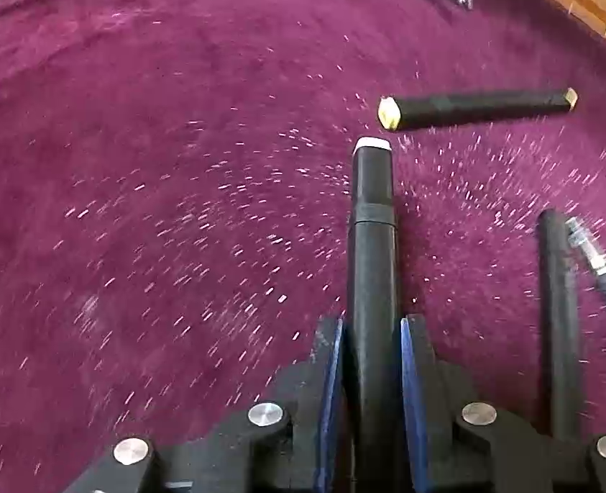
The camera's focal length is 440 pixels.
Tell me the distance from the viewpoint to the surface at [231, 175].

19.5 centimeters

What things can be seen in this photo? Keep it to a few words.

Black markers, gripper jaws, purple fabric

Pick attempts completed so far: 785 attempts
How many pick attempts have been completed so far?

785 attempts

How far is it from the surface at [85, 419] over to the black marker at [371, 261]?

11.1 centimeters

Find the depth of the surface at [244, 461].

6.9 centimeters

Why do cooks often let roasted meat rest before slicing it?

Resting helps the meat keep more of its juices when it is cut.

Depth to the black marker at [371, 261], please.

13.1 centimeters

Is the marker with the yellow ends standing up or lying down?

It is lying down on its side on the fabric.

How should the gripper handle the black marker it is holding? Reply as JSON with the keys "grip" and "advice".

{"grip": "gentle but firm", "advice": "Hold it by the barrel and keep it steady so it does not slip or roll away."}

